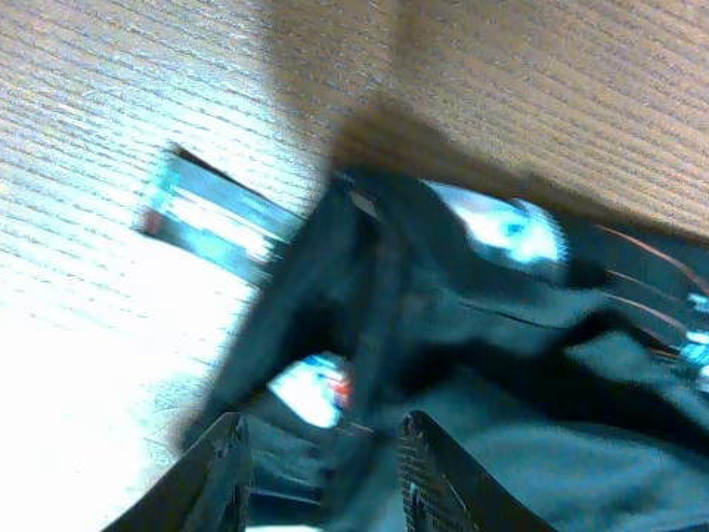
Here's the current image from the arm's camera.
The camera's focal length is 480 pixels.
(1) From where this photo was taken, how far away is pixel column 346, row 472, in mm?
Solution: 194
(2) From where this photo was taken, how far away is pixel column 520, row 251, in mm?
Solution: 166
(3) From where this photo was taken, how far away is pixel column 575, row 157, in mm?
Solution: 160
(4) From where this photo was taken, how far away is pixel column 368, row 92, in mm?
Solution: 144
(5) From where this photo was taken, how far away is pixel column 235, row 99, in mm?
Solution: 141
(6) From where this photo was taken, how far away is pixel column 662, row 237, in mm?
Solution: 175
